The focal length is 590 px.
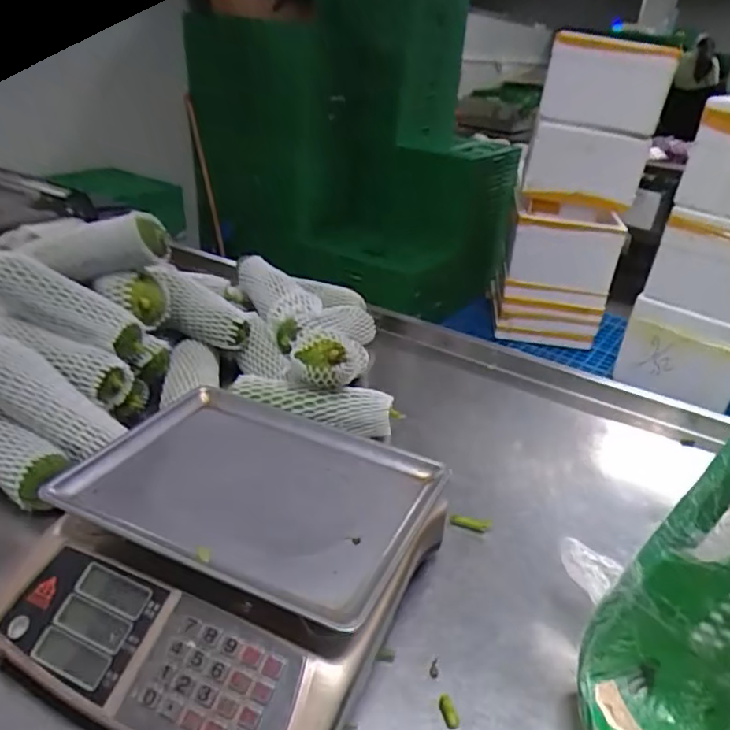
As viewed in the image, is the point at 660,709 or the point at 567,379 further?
the point at 567,379

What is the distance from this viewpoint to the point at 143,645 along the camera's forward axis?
0.49m

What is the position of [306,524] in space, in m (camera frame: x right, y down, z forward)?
(-0.055, 0.154, 0.564)

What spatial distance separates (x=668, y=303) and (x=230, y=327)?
163.8cm

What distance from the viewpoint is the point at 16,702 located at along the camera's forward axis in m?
0.50

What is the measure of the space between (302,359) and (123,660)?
17.06 inches

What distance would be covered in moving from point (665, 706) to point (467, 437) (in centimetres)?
44.7

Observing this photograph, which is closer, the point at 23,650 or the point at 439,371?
the point at 23,650

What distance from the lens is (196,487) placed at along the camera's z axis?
604 millimetres

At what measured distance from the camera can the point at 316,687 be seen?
45.7cm

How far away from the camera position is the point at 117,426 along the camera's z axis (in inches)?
29.88

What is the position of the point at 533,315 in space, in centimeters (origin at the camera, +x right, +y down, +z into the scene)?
(70.6, -20.4, 245.2)

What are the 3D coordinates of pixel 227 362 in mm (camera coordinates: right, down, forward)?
(-240, -2, 1057)

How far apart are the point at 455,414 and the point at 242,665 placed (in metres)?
0.54

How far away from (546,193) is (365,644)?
200.2 centimetres

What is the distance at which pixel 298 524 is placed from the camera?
1.851 feet

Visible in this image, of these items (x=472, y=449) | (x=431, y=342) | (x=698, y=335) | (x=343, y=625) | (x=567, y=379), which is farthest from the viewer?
(x=698, y=335)

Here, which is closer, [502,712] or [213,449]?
[502,712]

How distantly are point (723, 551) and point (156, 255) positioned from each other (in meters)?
0.78

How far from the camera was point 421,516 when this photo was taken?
1.980 feet

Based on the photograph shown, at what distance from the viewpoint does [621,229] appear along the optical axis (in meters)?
2.14

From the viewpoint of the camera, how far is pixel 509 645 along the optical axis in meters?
0.58

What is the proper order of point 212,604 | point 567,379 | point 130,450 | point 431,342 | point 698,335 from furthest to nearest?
1. point 698,335
2. point 431,342
3. point 567,379
4. point 130,450
5. point 212,604
